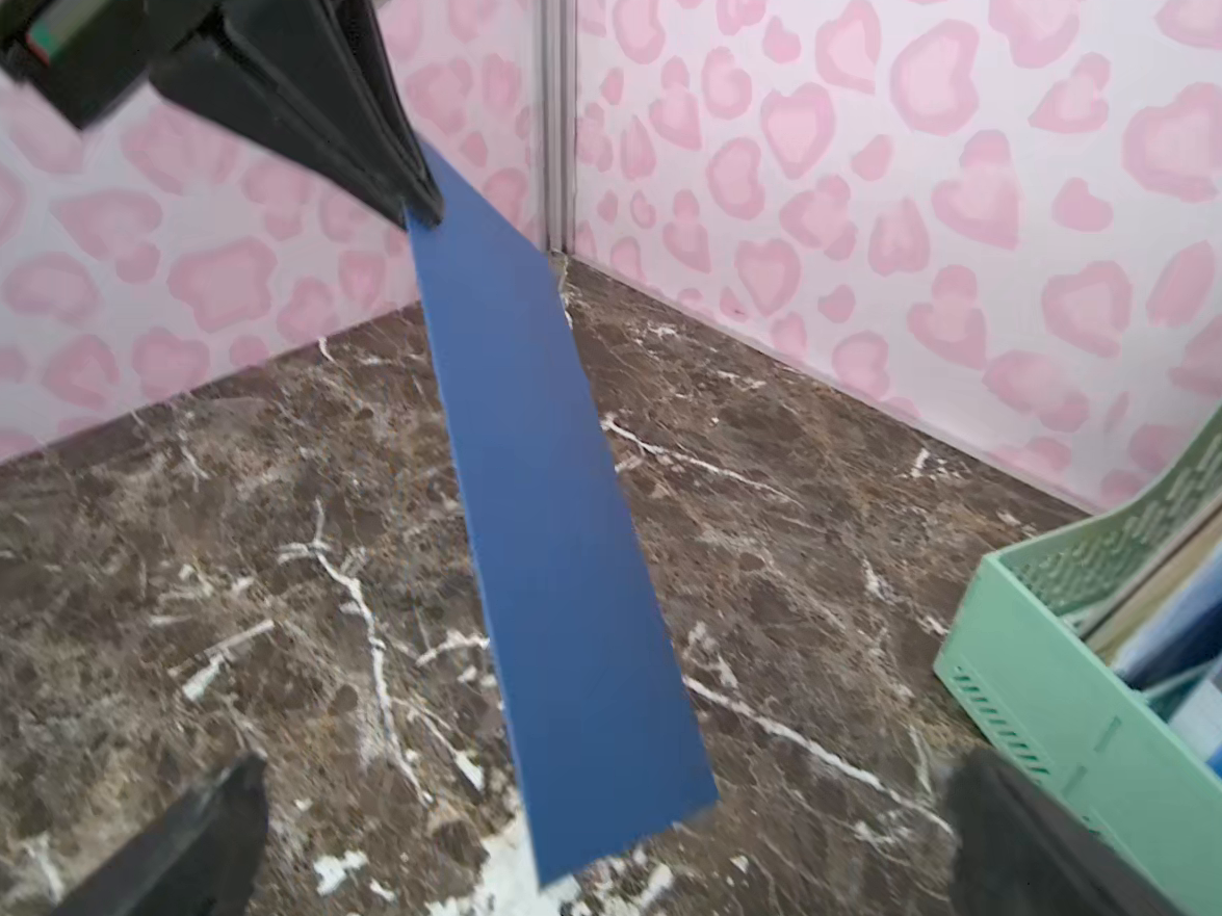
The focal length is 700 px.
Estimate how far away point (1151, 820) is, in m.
0.294
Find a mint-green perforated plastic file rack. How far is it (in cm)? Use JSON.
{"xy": [1068, 740], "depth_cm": 32.6}
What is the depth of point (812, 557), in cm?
47.1
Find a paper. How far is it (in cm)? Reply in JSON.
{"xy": [597, 706], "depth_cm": 16.8}
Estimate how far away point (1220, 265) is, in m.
0.444
